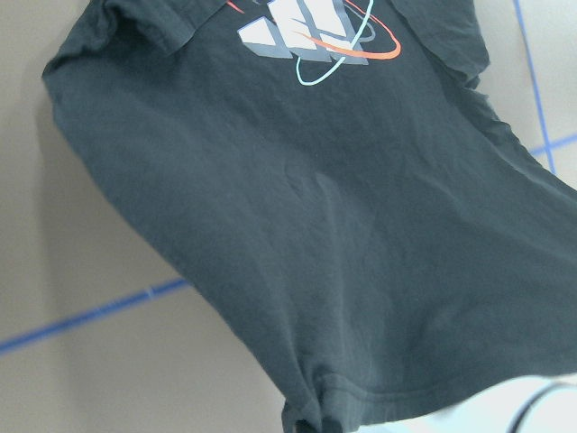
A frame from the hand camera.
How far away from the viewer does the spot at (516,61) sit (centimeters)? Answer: 63.2 centimeters
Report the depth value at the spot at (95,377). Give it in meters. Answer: 0.392 meters
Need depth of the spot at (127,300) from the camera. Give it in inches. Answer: 16.0 inches
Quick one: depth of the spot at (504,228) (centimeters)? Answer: 50.2 centimeters
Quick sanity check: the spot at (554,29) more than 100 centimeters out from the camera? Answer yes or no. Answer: No
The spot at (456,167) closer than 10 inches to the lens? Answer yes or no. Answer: No
